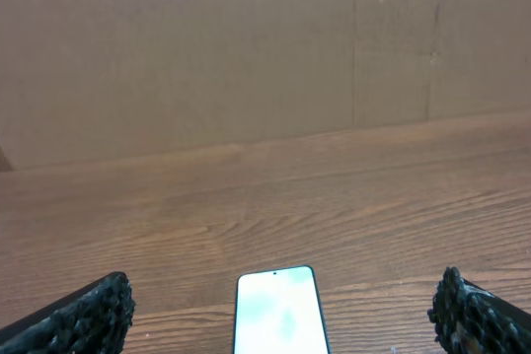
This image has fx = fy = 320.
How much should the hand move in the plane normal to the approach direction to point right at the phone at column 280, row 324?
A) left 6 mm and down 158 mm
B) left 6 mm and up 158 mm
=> A
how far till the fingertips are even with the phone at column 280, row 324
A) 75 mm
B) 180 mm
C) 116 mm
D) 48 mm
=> C
